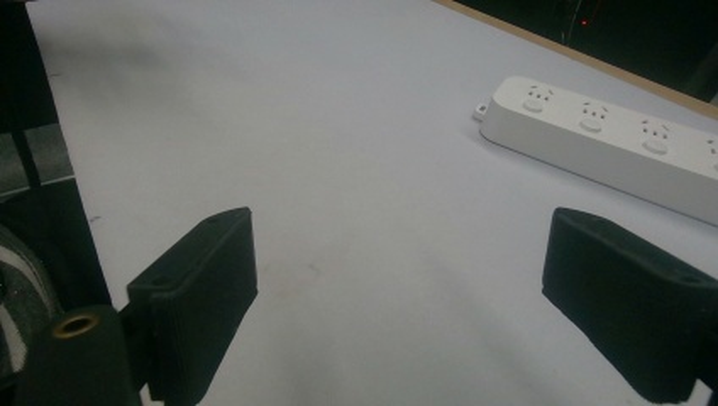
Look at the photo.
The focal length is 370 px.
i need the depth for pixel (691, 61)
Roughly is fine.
about 53 in
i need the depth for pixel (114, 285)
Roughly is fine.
about 7 in
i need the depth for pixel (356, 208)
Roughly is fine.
about 9 in
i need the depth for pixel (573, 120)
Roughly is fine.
about 10 in
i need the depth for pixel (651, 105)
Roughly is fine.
about 14 in
